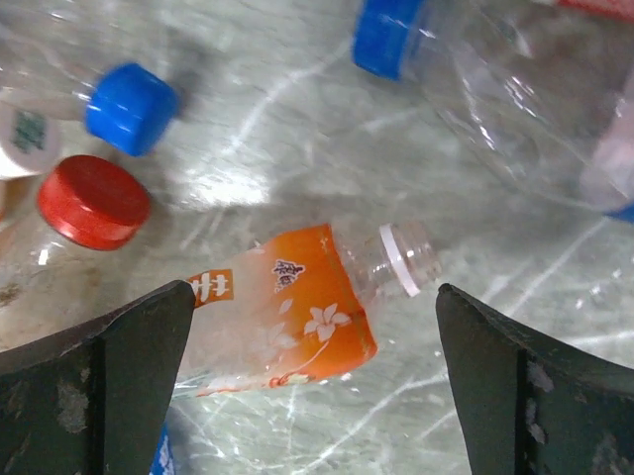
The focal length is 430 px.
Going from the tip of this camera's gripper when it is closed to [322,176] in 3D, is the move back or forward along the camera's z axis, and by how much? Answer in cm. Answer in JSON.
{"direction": "forward", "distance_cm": 3.4}

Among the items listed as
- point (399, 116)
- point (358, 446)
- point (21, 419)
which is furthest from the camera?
point (358, 446)

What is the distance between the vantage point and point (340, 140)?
17.5 cm

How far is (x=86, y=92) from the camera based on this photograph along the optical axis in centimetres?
14.8

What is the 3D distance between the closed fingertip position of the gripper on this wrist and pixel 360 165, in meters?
0.06

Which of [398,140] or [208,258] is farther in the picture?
[208,258]

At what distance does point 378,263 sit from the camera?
156 millimetres

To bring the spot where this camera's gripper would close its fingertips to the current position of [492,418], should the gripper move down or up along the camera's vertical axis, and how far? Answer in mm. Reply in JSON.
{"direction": "down", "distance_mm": 23}

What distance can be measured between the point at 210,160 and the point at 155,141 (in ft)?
0.10

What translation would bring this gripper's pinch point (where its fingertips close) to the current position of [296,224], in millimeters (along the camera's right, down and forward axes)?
(-8, -24, 44)

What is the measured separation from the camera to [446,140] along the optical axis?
168 mm

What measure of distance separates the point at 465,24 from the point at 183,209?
0.14 metres

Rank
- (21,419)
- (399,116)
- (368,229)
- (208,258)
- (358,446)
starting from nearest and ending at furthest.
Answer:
(21,419) → (399,116) → (368,229) → (208,258) → (358,446)

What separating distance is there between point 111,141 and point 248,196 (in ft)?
0.20

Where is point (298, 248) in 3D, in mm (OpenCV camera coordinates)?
(-6, 4, 153)

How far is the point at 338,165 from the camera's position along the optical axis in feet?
0.59

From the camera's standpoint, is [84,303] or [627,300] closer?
[627,300]

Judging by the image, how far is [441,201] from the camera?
0.583 ft

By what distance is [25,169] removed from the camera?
15.4cm

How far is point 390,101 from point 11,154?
13.7cm

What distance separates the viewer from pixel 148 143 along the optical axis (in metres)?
0.16

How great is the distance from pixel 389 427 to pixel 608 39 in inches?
7.97

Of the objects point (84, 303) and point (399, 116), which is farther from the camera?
point (84, 303)

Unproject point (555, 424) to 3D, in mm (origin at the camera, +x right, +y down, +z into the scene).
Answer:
(40, 31, 69)

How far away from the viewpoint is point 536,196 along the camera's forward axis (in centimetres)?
16.9

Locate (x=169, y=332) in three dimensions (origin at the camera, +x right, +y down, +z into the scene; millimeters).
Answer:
(-43, 28, 128)

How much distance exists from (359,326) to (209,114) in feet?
0.36
